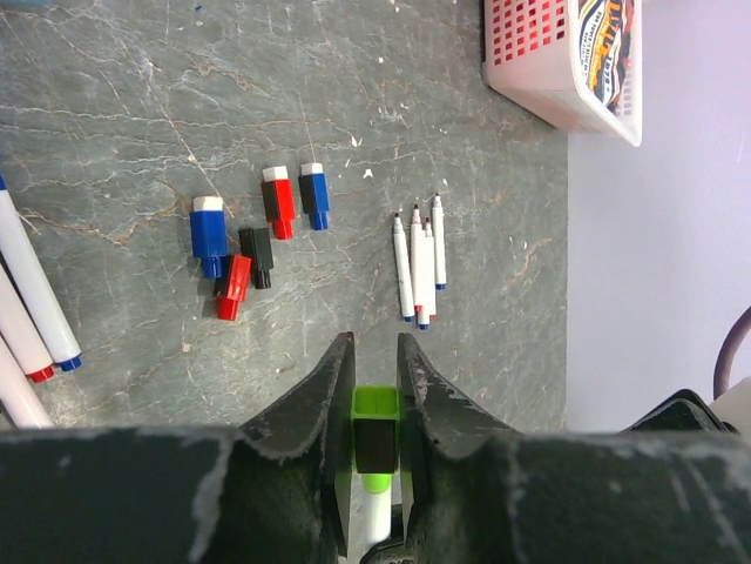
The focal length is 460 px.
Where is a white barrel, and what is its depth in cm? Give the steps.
Pixel: (400, 240)
Opposite edges: (396, 214), (409, 321)
Apparent size = √((409 − 396)² + (321 − 214)²) = 108 px
Actual size ≈ 8.5 cm
Depth = focal length × actual size ÷ apparent size = 460 × 8.5 ÷ 108 = 36.2 cm
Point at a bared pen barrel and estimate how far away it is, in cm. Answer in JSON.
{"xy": [17, 249], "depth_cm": 16.4}
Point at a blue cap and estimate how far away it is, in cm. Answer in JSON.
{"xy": [68, 364], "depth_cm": 17.9}
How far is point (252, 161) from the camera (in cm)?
25.5
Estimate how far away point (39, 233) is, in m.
0.18
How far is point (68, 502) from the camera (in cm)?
3.1
